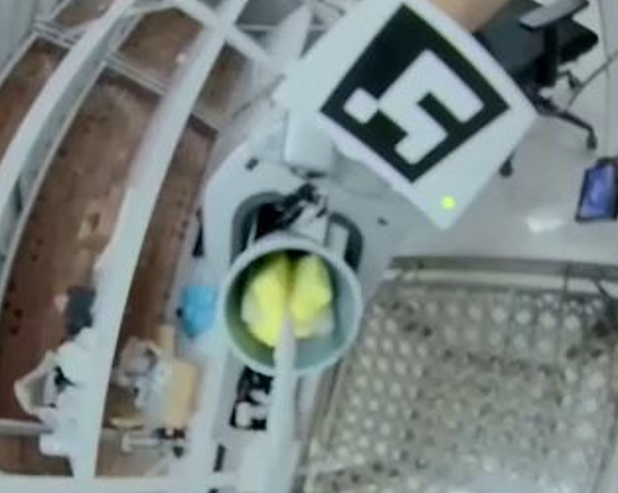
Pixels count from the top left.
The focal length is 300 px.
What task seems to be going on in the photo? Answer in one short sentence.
A yellow item seems to be being put into or taken out of a round container.
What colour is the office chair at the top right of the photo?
Black
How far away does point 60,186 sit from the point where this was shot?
121.3 cm
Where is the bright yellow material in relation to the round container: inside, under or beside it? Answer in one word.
Inside
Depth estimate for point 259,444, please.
92.9 cm
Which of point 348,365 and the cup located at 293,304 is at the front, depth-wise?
The cup located at 293,304
